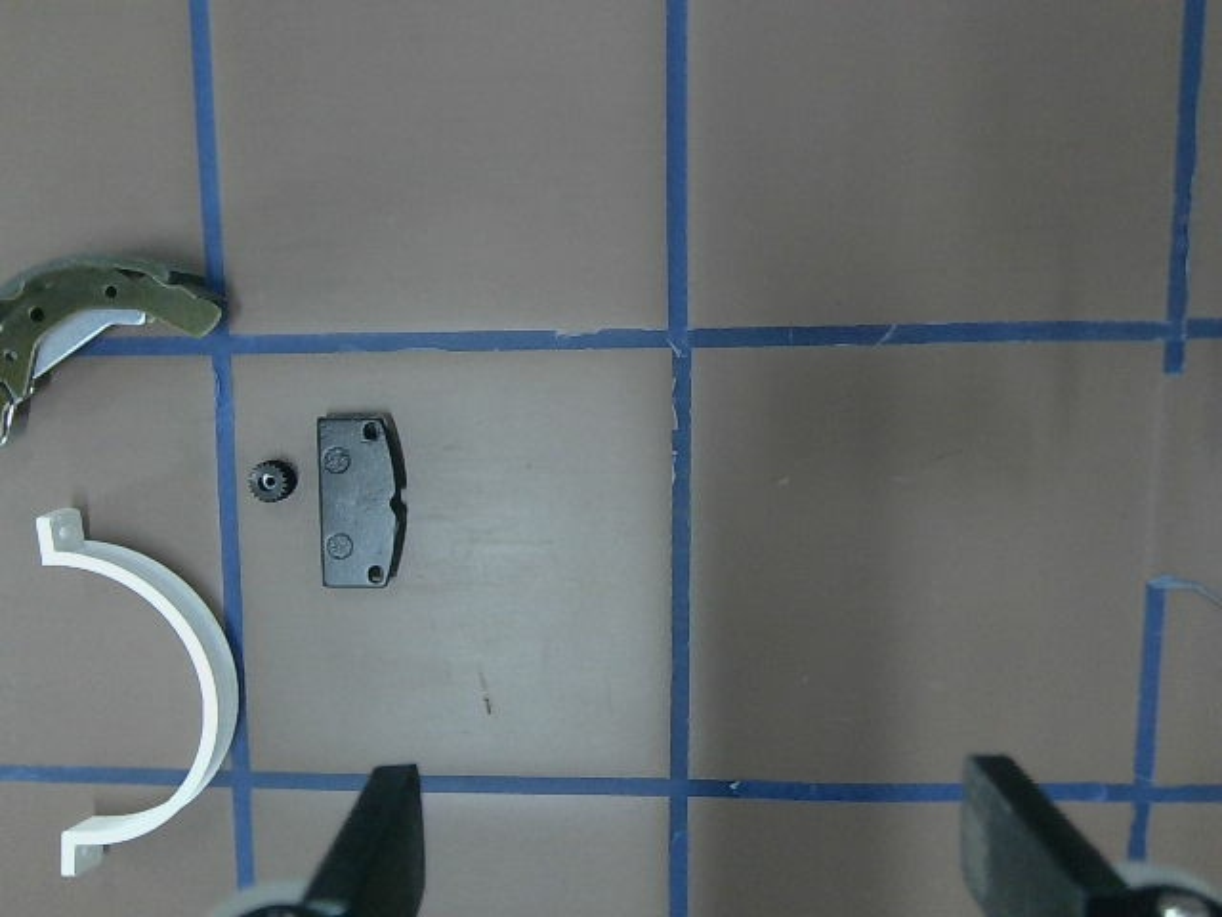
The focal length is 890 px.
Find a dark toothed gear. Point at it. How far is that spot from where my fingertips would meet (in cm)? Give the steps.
Where the fingertips would meet: pixel (684, 779), depth ≈ 16.0 cm
Dark toothed gear: pixel (273, 478), depth ≈ 46.3 cm
Ahead = object depth - fingertip depth = 46.3 - 16.0 = 30.3 cm
Right of the fingertips ≈ -19.1 cm
Down from the fingertips ≈ -4.9 cm
Straight-line distance = sqrt(ahead^2 + right^2 + down^2) = sqrt(30.3^2 + (-19.1)^2 + (-4.9)^2) = 36.2 cm
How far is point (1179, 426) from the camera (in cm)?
43.8
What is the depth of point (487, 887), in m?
0.488
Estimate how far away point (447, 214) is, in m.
0.448
